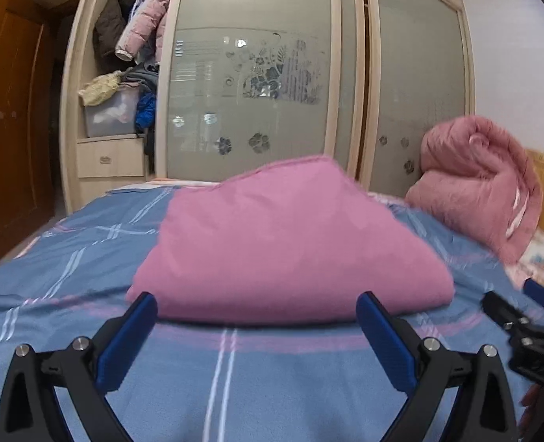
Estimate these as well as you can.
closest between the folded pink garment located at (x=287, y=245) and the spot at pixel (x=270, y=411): the spot at pixel (x=270, y=411)
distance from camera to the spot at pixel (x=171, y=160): 1.020 meters
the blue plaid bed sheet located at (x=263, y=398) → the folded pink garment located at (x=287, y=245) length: 0.197 meters
